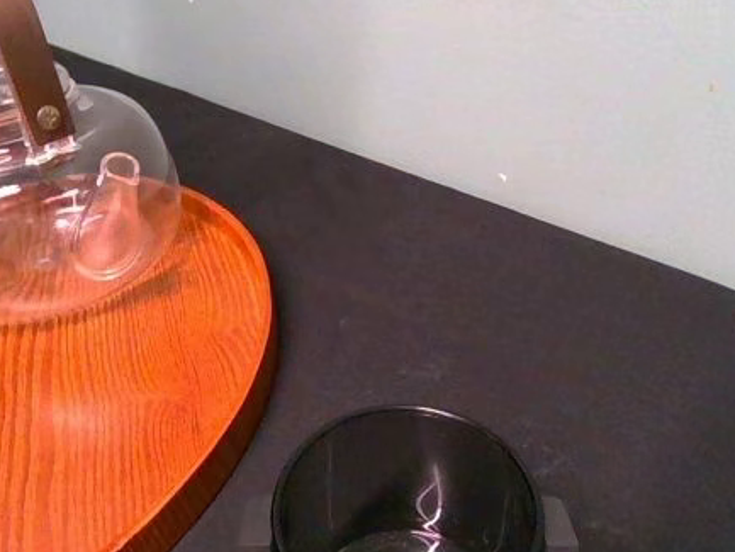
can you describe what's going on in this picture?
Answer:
a clear glass teapot with a brown handle sits on an orange-brown tray at the left. a shiny black open container is at the bottom, in front of the camera. they're on a dark surface next to a pale wall.
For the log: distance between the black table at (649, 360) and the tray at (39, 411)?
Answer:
0.264 m
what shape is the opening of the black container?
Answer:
round
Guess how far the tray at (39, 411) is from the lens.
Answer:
0.279 m
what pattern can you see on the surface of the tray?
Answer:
streaky wood grain lines
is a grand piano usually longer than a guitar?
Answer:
yes, a grand piano is usually quite a bit longer than a guitar.
